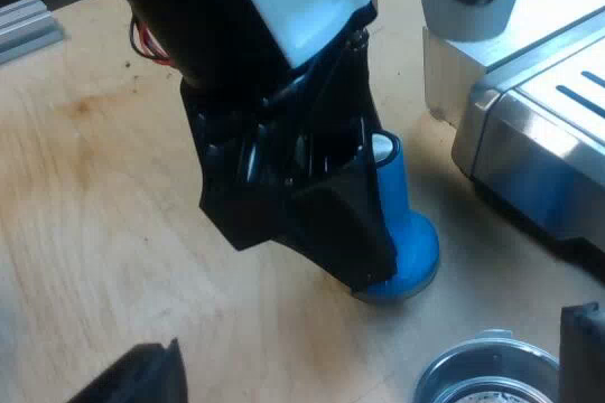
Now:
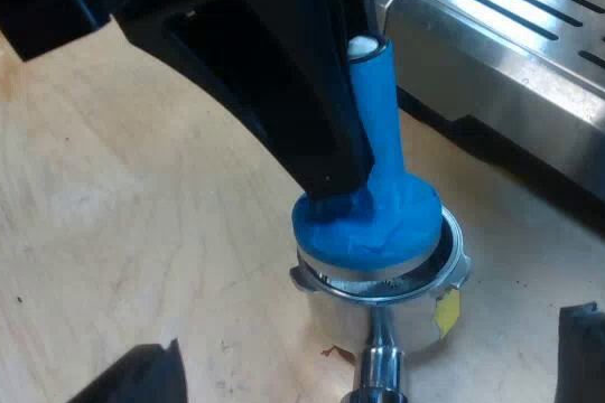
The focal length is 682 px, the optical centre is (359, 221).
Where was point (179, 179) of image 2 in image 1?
[262, 292]
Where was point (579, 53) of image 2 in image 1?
out of view
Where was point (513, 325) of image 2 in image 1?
out of view
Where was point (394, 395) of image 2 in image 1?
out of view
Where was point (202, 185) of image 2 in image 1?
[286, 299]
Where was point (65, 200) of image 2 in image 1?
[145, 314]
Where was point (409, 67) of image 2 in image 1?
[509, 175]
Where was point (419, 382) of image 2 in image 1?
out of view
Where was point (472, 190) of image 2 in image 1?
hidden
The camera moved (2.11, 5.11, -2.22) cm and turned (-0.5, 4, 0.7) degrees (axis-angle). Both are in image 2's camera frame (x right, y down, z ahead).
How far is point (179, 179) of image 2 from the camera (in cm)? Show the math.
Match in image 1: (262, 292)
Lens distortion: small
With the camera's turn undone = (262, 292) rotated by (0.5, -4, -0.7) degrees = (214, 288)
Shift in y = 288 − 179 = 109 px
Pixels from centre = 288 − 221 = 67 px
Depth = (focal length × move down − pixels from centre × move ahead) / shift = (682 × 5.11 − 67 × (-2.22)) / 109 = (3485.02 − (-148.74)) / 109 = 3633.76 / 109 = 33.3 cm
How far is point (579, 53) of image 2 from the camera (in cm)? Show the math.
Match in image 1: out of view, so can't triangulate
Depth ≈ 28.7 cm
